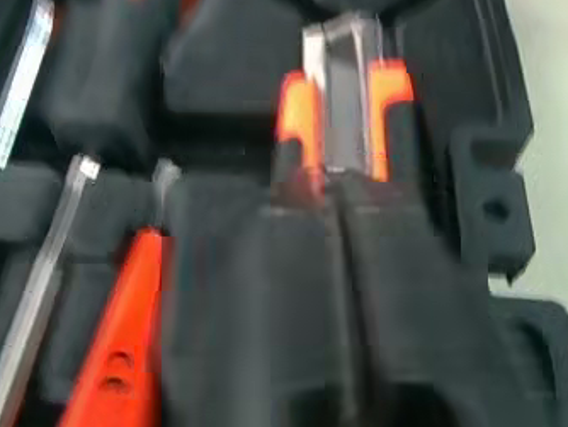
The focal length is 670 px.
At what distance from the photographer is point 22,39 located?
0.588 ft

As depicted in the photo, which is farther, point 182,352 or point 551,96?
point 551,96

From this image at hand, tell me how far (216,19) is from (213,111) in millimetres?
25

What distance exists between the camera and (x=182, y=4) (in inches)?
7.03

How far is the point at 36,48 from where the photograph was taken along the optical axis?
0.176 metres

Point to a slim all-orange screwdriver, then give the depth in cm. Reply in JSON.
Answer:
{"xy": [102, 402], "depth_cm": 11.7}

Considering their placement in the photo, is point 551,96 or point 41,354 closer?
point 41,354

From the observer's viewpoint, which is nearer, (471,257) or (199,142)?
(471,257)

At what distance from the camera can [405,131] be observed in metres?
0.128

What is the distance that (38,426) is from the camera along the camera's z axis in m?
0.127

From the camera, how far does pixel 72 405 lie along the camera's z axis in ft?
0.381

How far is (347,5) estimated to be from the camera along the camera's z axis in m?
0.177

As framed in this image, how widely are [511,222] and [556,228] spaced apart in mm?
32

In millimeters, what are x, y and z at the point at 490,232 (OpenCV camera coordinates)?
(39, 3, 127)

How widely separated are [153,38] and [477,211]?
0.091 meters

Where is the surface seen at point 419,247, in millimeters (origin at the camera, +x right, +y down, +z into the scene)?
(14, 4, 72)

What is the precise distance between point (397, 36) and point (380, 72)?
0.031 metres

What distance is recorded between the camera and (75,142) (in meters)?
0.154
